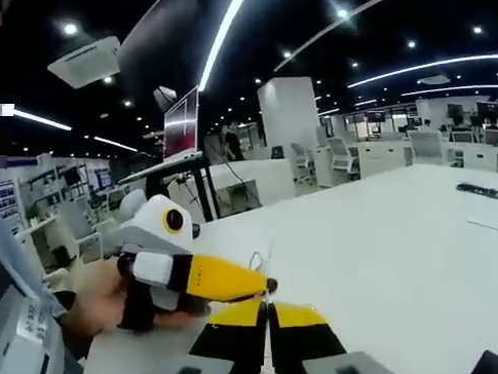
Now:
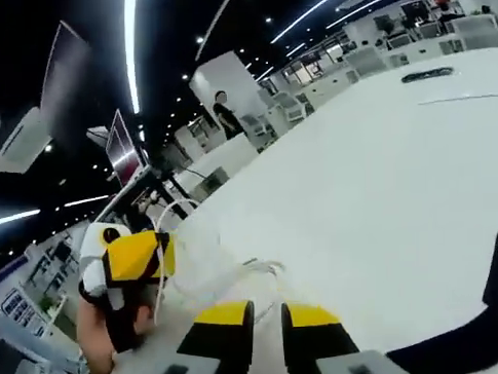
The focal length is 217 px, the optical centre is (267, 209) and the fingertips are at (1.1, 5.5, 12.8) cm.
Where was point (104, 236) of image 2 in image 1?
[167, 219]
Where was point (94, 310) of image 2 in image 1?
[118, 281]
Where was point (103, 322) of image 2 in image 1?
[122, 294]
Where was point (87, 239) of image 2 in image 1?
[149, 213]
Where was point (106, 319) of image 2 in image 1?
[127, 294]
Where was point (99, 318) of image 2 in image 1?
[119, 288]
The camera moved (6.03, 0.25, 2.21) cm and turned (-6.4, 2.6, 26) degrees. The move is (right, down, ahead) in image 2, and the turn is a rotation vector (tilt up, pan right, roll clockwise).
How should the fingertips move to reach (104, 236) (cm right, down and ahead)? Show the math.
In image 1: (167, 219)
Lens distortion: too large to triangulate
Estimated depth ≈ 17.3 cm
Right of the camera ≈ -16.4 cm
Down from the camera ≈ 2.8 cm
Offset = (right, down, depth) - fingertips = (-16.4, 2.8, 17.3) - (1.1, 5.5, 12.8) = (-17.5, -2.7, 4.5) cm
Would the fingertips close on that exact spot? no
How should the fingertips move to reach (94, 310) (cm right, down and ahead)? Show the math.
In image 1: (118, 281)
Lens distortion: too large to triangulate
Estimated depth ≈ 14.4 cm
Right of the camera ≈ -16.8 cm
Down from the camera ≈ 9.9 cm
Offset = (right, down, depth) - fingertips = (-16.8, 9.9, 14.4) - (1.1, 5.5, 12.8) = (-17.9, 4.4, 1.6) cm
Would the fingertips close on that exact spot? no
